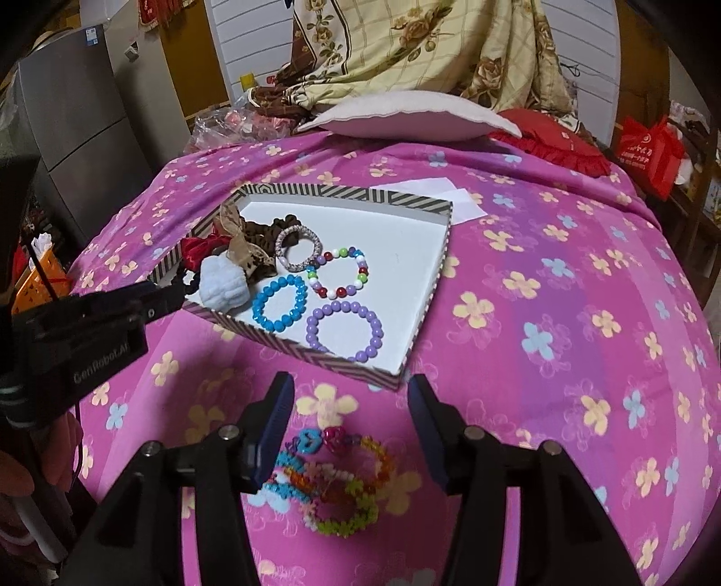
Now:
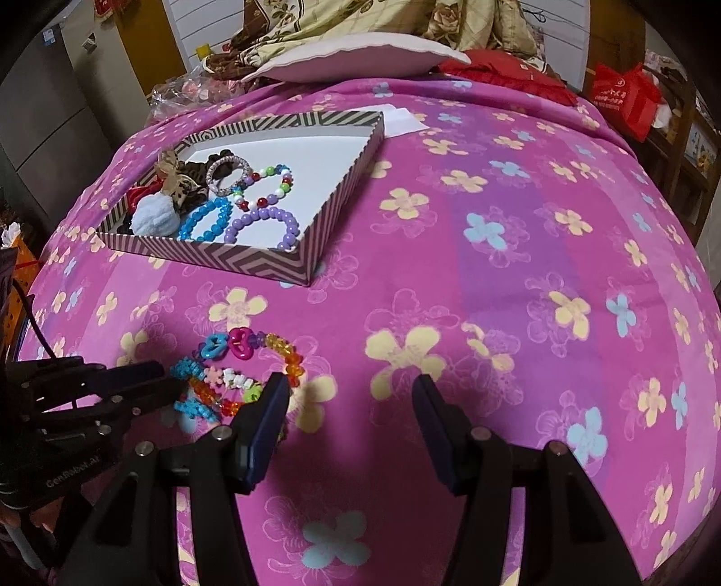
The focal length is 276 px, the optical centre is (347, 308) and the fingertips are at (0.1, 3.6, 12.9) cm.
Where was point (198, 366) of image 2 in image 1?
[298, 461]
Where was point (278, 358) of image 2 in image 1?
[371, 456]
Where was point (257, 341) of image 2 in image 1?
[352, 441]
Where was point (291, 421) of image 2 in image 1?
[382, 506]
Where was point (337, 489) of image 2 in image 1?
[415, 554]
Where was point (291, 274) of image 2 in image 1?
[385, 384]
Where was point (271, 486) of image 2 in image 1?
[360, 555]
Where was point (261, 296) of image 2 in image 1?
[351, 396]
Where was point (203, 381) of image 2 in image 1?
[302, 474]
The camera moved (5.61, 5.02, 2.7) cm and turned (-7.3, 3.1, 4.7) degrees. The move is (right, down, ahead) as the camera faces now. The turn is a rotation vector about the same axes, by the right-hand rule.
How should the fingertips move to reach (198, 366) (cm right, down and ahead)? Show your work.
Match in image 1: (298, 461)
Lens distortion: too large to triangulate
Estimated depth ≈ 15.0 cm
Right of the camera ≈ -9.3 cm
Down from the camera ≈ 3.6 cm
Offset = (right, down, depth) − fingertips = (-9.3, 3.6, 15.0) − (0.1, 3.6, 12.9) = (-9.4, 0.0, 2.1) cm
Is that point where the fingertips would close? no
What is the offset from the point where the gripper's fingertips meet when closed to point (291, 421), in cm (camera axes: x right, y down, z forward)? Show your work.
Match in image 1: (382, 506)
Lens distortion: too large to triangulate
Estimated depth ≈ 14.1 cm
Right of the camera ≈ -3.1 cm
Down from the camera ≈ 6.2 cm
Offset = (right, down, depth) − fingertips = (-3.1, 6.2, 14.1) − (0.1, 3.6, 12.9) = (-3.2, 2.6, 1.2) cm
Is that point where the fingertips would close? no
